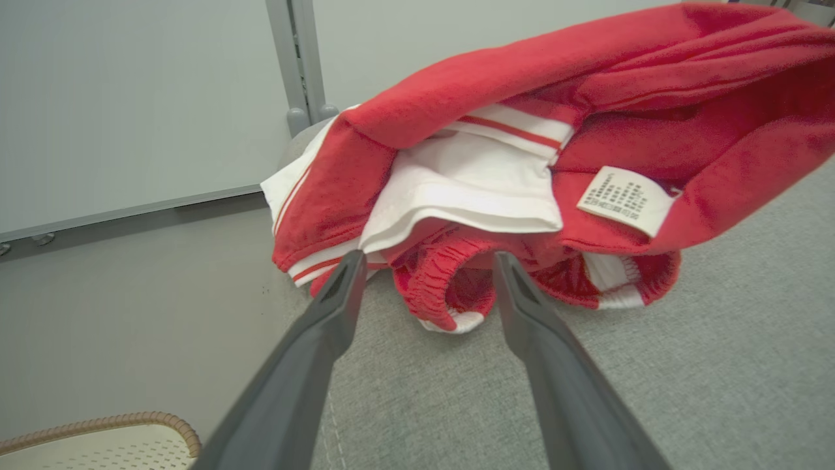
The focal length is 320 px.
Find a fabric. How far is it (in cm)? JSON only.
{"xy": [668, 80], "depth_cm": 11.8}
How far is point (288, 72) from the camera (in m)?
0.60
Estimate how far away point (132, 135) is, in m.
0.57
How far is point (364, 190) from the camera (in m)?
0.17
